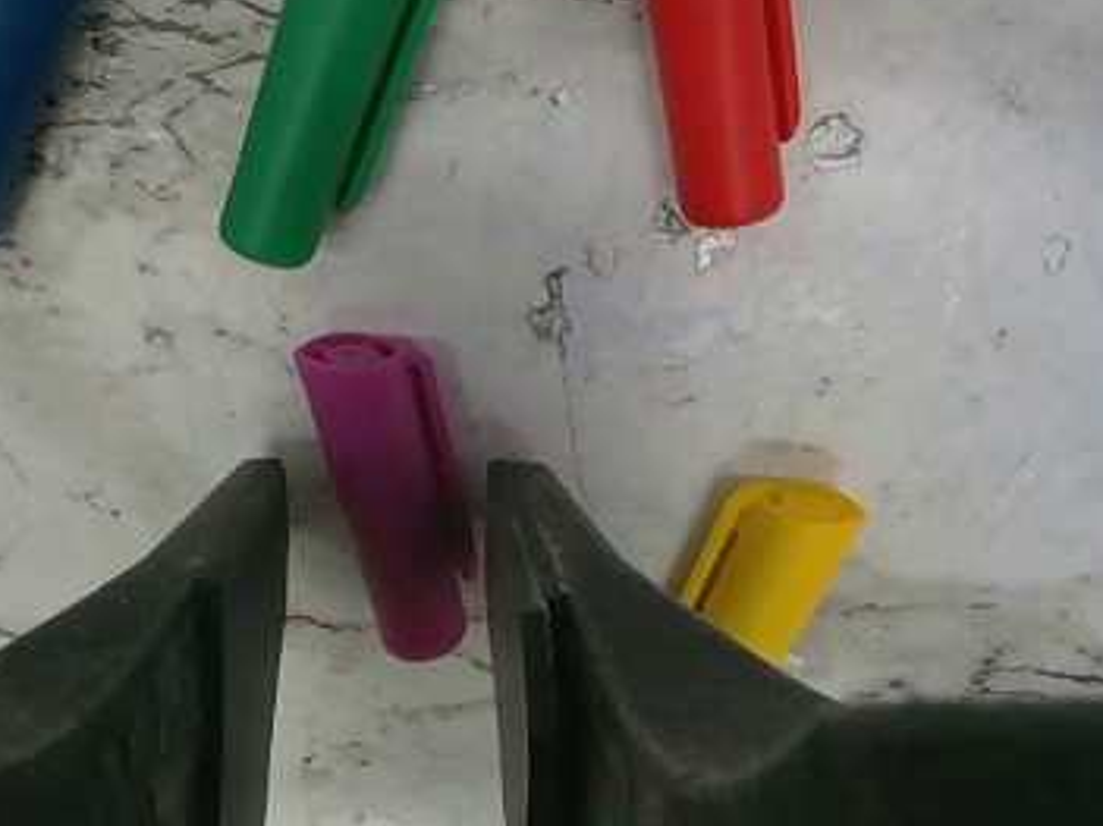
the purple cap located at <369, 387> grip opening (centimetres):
1.4
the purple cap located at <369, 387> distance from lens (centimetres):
13.5
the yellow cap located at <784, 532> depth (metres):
0.141
